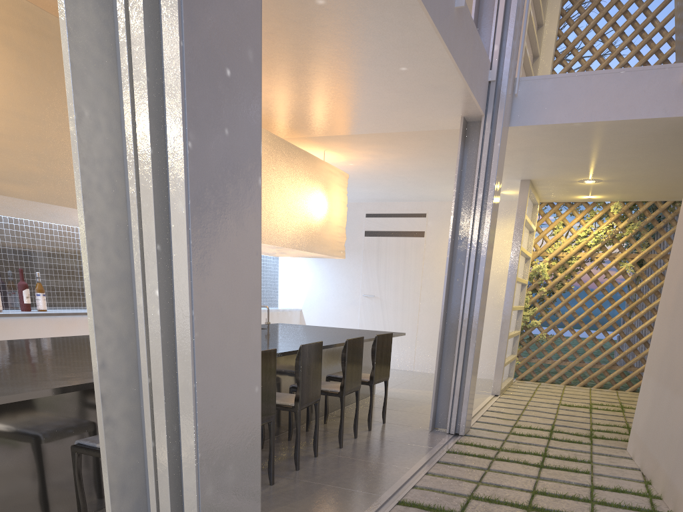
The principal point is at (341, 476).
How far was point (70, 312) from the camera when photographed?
2596mm

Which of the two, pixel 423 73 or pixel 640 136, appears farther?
pixel 640 136

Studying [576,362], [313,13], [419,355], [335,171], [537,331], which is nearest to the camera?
[313,13]

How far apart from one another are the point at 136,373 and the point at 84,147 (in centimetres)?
27

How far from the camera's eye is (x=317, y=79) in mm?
1779

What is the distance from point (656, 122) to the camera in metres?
2.03

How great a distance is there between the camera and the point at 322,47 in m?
1.55

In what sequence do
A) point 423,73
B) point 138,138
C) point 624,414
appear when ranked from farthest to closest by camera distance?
1. point 624,414
2. point 423,73
3. point 138,138

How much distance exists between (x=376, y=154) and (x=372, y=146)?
154 mm

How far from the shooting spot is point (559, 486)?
1826 millimetres

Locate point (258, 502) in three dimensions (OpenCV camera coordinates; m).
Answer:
(-0.12, 0.04, 0.83)

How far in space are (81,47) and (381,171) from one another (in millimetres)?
2830

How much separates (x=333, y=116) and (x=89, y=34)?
182cm

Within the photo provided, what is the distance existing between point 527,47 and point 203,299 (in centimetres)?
344

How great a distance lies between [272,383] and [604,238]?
10.7 feet

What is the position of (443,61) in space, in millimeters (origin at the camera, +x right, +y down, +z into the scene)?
(298, -1209, 1599)

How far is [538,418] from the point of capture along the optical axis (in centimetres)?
286

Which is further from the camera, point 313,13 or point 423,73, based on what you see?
point 423,73

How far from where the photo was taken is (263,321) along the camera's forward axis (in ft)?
13.5

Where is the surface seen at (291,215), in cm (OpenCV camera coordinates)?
(-22, -116, 244)

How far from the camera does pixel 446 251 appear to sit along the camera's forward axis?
13.3 feet

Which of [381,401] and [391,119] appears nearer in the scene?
[391,119]

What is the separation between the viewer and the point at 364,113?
2.10 meters
